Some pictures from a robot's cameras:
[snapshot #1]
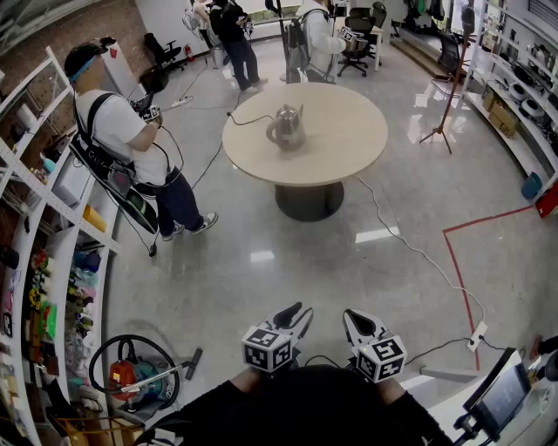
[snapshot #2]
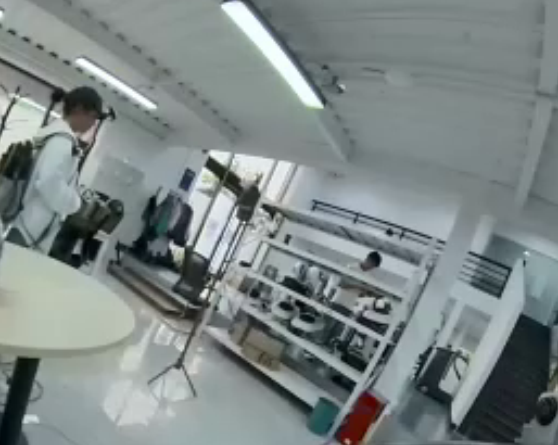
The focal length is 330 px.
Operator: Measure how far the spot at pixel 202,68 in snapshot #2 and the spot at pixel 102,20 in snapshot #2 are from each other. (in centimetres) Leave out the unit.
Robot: 124
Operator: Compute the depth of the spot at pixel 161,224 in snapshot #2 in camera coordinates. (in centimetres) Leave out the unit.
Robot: 611
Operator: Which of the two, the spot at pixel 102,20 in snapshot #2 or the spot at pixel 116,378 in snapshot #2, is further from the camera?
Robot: spot at pixel 102,20 in snapshot #2
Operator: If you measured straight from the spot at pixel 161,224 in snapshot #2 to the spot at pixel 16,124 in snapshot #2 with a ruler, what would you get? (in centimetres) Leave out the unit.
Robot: 316
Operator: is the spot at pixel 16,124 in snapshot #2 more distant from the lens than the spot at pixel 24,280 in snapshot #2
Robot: Yes.
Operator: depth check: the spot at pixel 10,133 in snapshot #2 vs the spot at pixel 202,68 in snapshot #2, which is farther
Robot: spot at pixel 10,133 in snapshot #2
